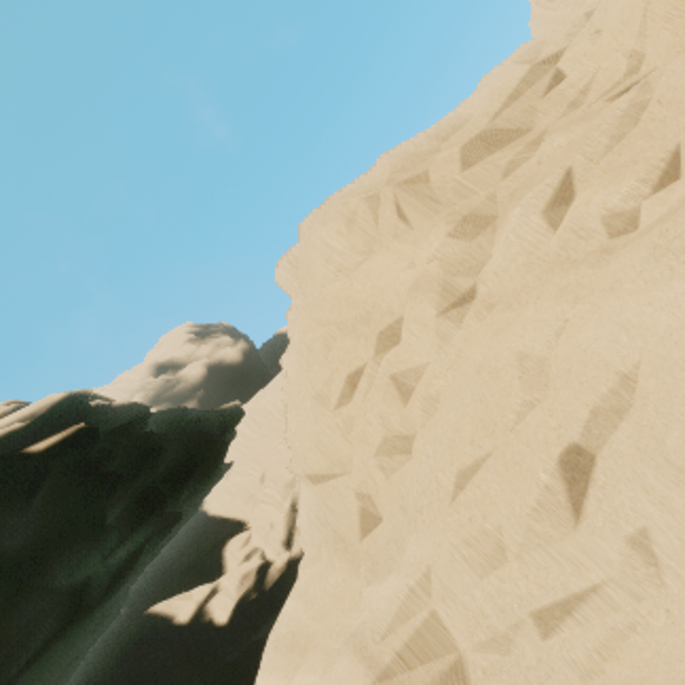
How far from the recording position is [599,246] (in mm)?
3210

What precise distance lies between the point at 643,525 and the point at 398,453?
2028mm

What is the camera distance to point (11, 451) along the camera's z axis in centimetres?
1424

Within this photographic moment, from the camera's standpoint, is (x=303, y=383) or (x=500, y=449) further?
(x=303, y=383)

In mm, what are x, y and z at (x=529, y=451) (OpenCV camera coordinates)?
(835, 457, 3003)

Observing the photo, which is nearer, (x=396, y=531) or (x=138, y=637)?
(x=396, y=531)

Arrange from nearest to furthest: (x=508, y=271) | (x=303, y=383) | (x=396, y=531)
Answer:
1. (x=508, y=271)
2. (x=396, y=531)
3. (x=303, y=383)

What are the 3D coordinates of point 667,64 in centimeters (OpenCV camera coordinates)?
(180, -153, 335)

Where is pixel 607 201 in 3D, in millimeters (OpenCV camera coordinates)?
(1332, -704, 3173)

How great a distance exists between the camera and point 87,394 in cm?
1545

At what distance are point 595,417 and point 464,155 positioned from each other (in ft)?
7.69

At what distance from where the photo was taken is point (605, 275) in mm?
2984

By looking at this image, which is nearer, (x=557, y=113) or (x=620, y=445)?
(x=620, y=445)

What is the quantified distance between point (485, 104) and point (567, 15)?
48.9 metres

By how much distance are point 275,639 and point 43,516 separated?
402 inches

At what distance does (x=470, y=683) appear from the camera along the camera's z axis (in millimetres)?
3256

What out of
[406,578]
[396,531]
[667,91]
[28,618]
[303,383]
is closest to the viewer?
[667,91]

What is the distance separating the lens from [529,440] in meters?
3.02

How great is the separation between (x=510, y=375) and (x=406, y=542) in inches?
41.7

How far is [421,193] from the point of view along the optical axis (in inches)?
181

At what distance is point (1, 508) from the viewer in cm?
1379

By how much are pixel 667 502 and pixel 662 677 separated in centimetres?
57

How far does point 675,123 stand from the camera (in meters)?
3.05
